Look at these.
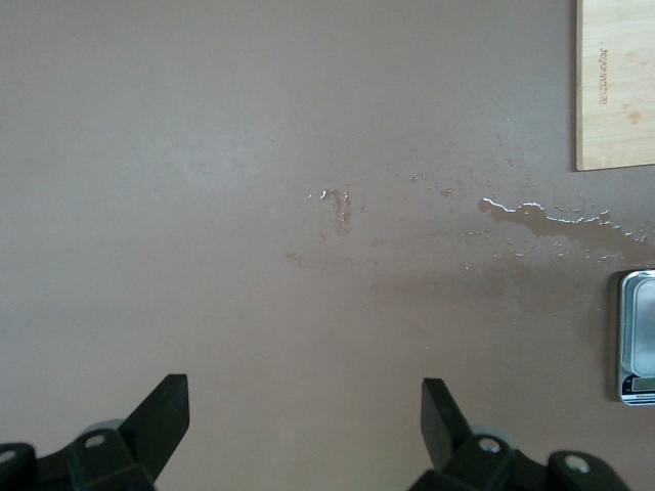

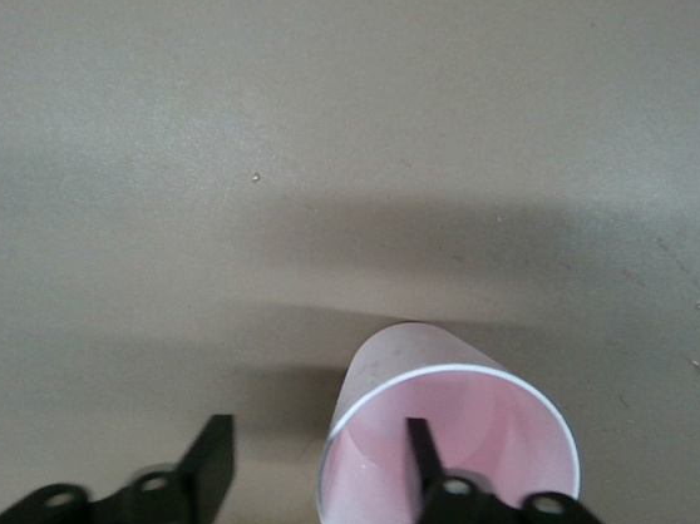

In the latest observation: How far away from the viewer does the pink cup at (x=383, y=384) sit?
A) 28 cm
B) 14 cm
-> B) 14 cm
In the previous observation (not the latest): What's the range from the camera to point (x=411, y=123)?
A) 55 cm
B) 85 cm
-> A) 55 cm
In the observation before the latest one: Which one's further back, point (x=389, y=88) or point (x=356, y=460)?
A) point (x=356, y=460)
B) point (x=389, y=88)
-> A) point (x=356, y=460)
